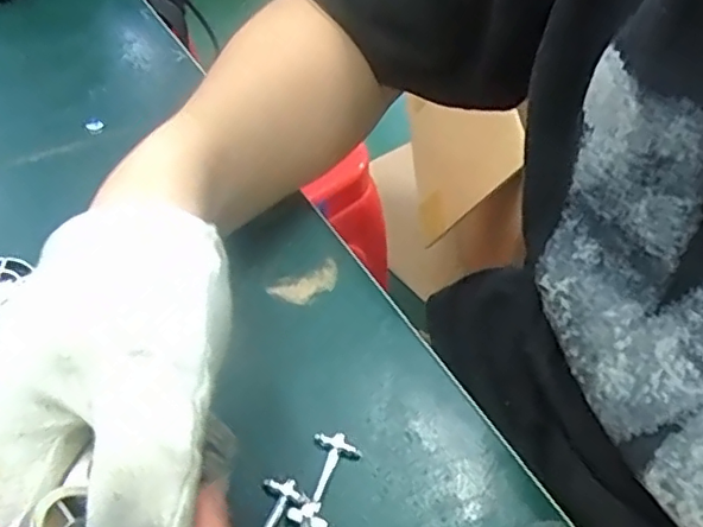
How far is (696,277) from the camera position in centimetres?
30.1

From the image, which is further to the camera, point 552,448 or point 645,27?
point 552,448

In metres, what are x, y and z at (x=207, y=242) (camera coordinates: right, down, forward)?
(-0.045, -0.007, 0.216)

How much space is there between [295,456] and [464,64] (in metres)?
0.229

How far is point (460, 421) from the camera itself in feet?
0.942

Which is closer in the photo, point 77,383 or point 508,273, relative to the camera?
point 77,383

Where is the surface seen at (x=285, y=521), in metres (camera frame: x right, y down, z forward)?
(-0.024, 0.093, 0.252)

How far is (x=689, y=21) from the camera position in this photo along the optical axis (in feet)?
0.791

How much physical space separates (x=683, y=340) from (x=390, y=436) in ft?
0.463

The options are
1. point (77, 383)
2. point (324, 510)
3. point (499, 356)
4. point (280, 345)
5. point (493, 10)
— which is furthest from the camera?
point (499, 356)

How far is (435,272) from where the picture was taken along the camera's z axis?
1.055m

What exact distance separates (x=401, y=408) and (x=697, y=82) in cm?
16.5

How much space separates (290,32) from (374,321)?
0.159 m

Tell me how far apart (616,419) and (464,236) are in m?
0.725

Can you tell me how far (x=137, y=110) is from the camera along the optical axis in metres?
0.425

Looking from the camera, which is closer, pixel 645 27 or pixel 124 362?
pixel 124 362

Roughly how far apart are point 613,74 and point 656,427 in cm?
15.7

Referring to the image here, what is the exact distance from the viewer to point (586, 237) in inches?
13.42

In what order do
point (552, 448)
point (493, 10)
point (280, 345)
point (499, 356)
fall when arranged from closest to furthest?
point (280, 345) → point (493, 10) → point (552, 448) → point (499, 356)

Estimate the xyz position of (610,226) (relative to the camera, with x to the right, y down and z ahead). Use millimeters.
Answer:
(118, -17, 321)

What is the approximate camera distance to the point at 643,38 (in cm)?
25.6

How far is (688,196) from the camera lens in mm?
278

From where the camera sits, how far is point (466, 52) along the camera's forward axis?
0.371 metres
